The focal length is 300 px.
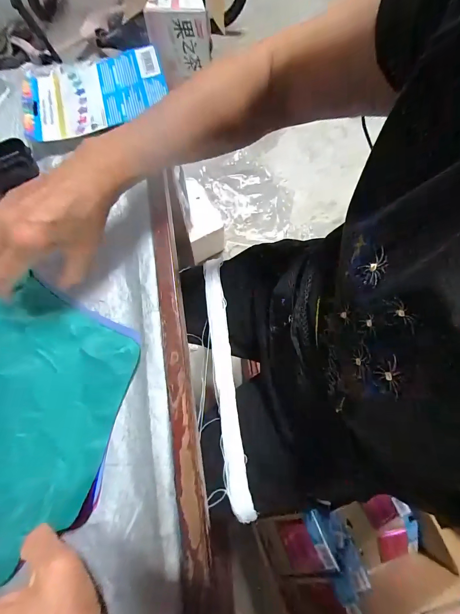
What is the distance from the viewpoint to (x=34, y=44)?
46.31 inches

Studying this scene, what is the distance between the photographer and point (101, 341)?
304mm

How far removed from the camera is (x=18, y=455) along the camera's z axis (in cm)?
27.4

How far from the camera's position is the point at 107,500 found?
0.865 feet

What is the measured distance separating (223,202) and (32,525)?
3.447ft

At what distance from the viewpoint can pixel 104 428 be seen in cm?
28.3

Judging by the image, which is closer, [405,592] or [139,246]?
[139,246]

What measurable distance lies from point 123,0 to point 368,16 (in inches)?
65.93

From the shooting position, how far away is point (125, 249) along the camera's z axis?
336 millimetres

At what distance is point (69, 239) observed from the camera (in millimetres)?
265

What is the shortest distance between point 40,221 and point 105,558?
28.8cm

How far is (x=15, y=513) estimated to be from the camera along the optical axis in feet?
0.84

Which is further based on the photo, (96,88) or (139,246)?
(96,88)

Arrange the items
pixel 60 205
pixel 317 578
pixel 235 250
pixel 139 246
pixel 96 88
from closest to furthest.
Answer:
1. pixel 60 205
2. pixel 139 246
3. pixel 96 88
4. pixel 317 578
5. pixel 235 250

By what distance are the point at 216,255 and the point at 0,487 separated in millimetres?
920

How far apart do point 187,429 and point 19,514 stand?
16.0 cm

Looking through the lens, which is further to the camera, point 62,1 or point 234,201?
point 62,1

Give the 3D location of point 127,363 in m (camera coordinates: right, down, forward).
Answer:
(-0.103, 0.057, 0.298)

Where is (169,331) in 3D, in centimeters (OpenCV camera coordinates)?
(-6.1, 2.4, 29.6)

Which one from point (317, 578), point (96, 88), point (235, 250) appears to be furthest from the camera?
point (235, 250)

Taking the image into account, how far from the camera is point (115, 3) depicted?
135.9 cm

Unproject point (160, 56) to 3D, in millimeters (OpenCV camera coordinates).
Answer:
(-254, -916, 1083)

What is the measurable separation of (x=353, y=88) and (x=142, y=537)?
0.45m
